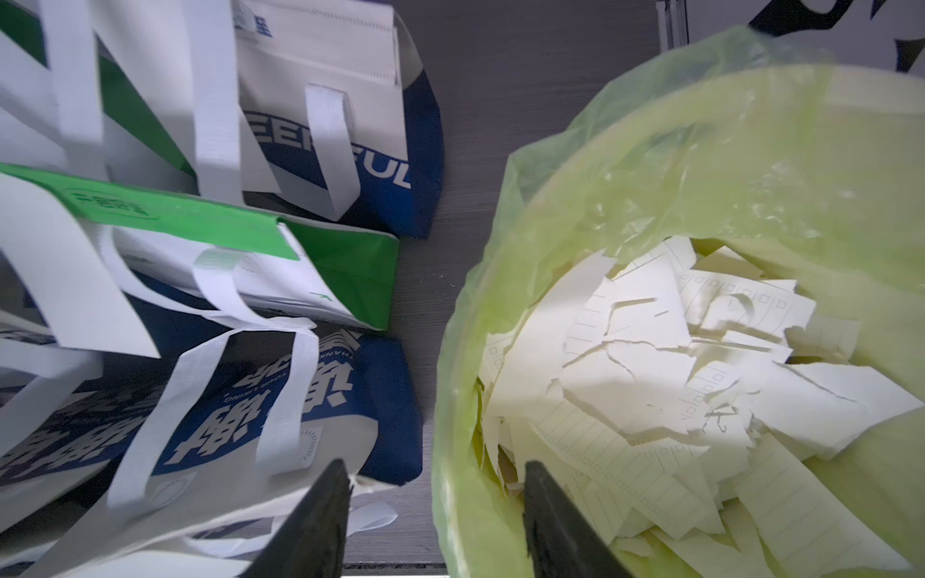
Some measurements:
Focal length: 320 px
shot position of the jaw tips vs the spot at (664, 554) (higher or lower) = higher
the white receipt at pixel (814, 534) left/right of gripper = right
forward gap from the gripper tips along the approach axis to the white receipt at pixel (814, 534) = 4.5 cm
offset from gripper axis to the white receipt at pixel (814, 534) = right 20.6 cm, down 10.6 cm
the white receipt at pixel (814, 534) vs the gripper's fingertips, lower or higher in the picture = lower
